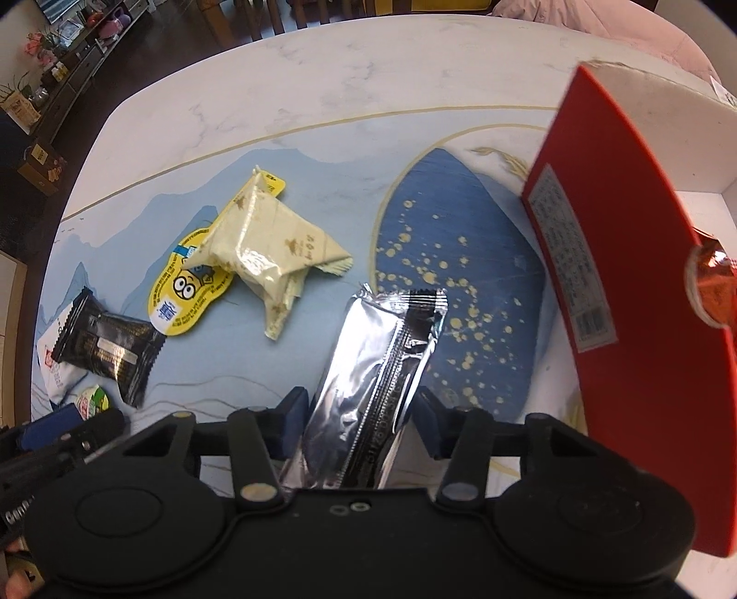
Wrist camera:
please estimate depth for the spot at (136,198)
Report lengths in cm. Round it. 23 centimetres
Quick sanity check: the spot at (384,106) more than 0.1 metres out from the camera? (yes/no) Yes
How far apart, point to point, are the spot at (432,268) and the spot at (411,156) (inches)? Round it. 3 inches
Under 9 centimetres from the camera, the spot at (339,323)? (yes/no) No
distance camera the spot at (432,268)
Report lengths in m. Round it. 0.19 metres
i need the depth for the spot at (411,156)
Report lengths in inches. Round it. 8 inches
